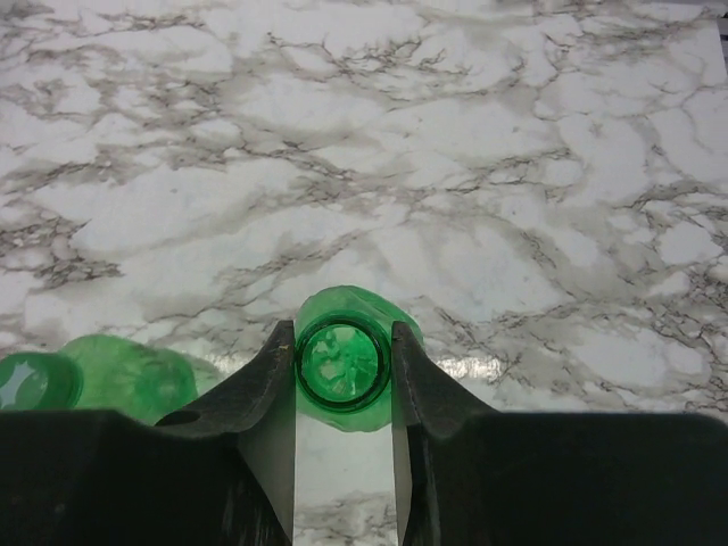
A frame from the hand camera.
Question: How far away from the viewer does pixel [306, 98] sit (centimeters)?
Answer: Around 41.1 centimeters.

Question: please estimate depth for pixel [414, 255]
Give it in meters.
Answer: Roughly 0.377 meters from the viewpoint.

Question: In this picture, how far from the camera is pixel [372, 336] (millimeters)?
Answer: Pixel [372, 336] sits about 135 millimeters away.

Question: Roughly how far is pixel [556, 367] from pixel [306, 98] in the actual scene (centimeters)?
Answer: approx 32.1 centimeters

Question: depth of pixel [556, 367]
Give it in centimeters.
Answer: Maybe 35.9 centimeters.

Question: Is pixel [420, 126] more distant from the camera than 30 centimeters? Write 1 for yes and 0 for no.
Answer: 1

